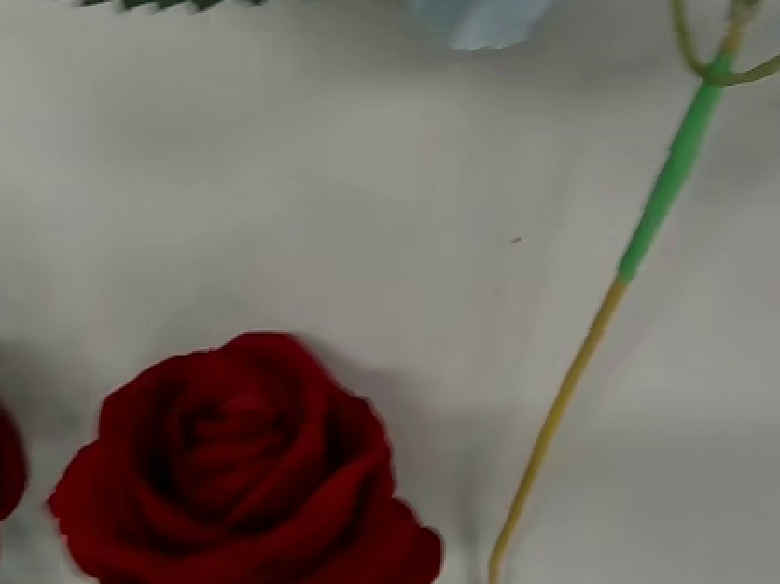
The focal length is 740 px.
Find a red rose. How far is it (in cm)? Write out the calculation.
Location: (241, 500)
Opposite edges: (89, 573), (390, 450)
Size in pixels = √((390 − 89)² + (573 − 450)²) = 325 px
True size ≈ 7.0 cm
Depth = focal length × true size / size in pixels = 740 × 7.0 / 325 = 15.9 cm
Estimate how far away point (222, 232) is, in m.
0.183
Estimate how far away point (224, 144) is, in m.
0.172
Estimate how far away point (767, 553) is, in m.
0.204
